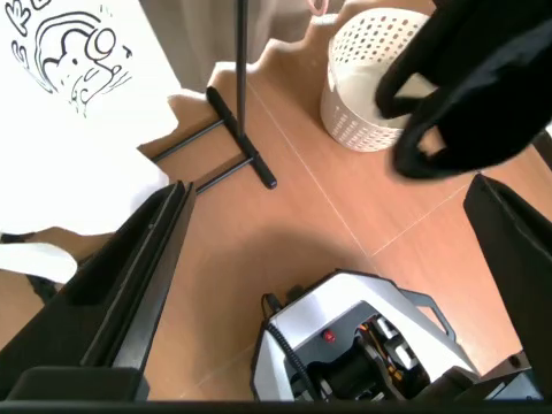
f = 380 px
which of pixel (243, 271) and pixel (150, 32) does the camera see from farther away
Pixel (243, 271) is deeper.
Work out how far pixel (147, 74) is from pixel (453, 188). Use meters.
1.104 meters
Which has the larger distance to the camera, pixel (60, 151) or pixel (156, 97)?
pixel (156, 97)
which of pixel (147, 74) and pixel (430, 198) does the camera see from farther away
The more distant is pixel (430, 198).
